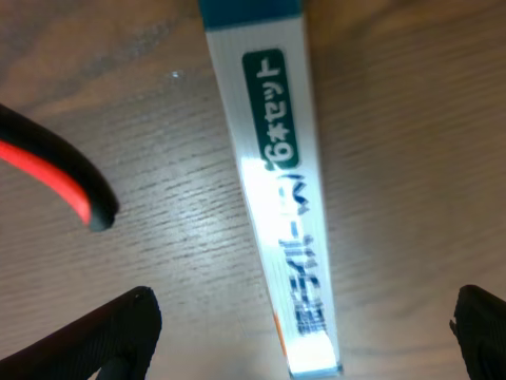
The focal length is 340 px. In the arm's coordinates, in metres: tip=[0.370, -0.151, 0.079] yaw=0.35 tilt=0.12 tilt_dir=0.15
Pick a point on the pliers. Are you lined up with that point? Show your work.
Pliers: at (2, 131)
Spot straight below the gripper: (296, 288)
Offset right in the image ≈ -0.117 m
Offset up in the image ≈ 0.031 m
Image right, in the arm's axes = (cos(yaw), sin(yaw)) = (cos(0.35), sin(0.35)) = (0.939, 0.343)
Image up, in the arm's axes = (-sin(yaw), cos(yaw)) = (-0.343, 0.939)
Move = offset right × image right + offset up × image up = -0.117 × (0.939, 0.343) + 0.031 × (-0.343, 0.939) = (-0.120, -0.011) m
Goal = tip + move = (0.370, -0.151) + (-0.120, -0.011) = (0.250, -0.162) m
Distance to move = √((-0.120)² + (-0.011)²) = 0.121 m
Lined up (within 0.02 m)? 0.121 ≥ 0.02, so no
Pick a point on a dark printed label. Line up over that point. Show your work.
Dark printed label: at (263, 62)
Spot straight below the gripper: (296, 288)
Offset right in the image ≈ -0.007 m
Offset up in the image ≈ 0.065 m
Image right, in the arm's axes = (cos(yaw), sin(yaw)) = (cos(0.35), sin(0.35)) = (0.939, 0.343)
Image up, in the arm's axes = (-sin(yaw), cos(yaw)) = (-0.343, 0.939)
Move = offset right × image right + offset up × image up = -0.007 × (0.939, 0.343) + 0.065 × (-0.343, 0.939) = (-0.029, 0.059) m
Goal = tip + move = (0.370, -0.151) + (-0.029, 0.059) = (0.341, -0.092) m
Distance to move = √((-0.029)² + 0.059²) = 0.066 m
Lined up to begin with (within 0.02 m)? 0.066 ≥ 0.02, so no
